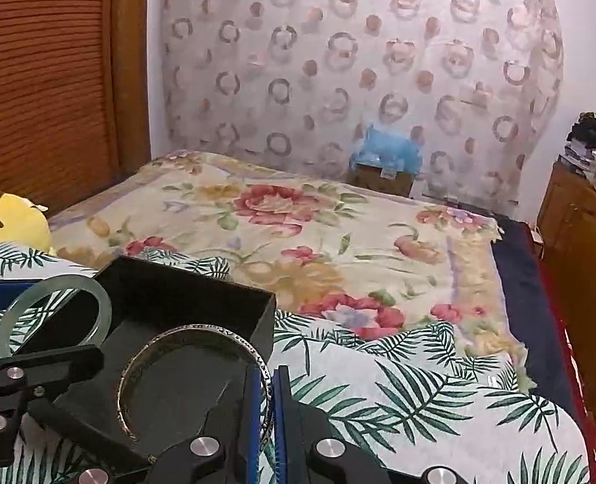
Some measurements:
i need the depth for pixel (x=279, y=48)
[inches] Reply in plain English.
The distance from the camera to pixel (x=279, y=48) is 70.9 inches.
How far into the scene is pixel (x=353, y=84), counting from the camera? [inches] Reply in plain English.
Seen from the camera, pixel (x=353, y=84) lies at a depth of 71.7 inches.
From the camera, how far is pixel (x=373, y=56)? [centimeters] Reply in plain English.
In this image, the depth of pixel (x=373, y=56) is roughly 172.3 centimeters.
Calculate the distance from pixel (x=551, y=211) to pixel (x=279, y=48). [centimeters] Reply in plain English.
In the real scene, pixel (x=551, y=211) and pixel (x=279, y=48) are separated by 176.7 centimeters, point to point.
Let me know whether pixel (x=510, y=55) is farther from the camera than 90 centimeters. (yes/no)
yes
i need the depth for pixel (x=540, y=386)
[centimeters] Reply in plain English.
The range from the camera to pixel (x=540, y=386) is 56.6 centimeters.
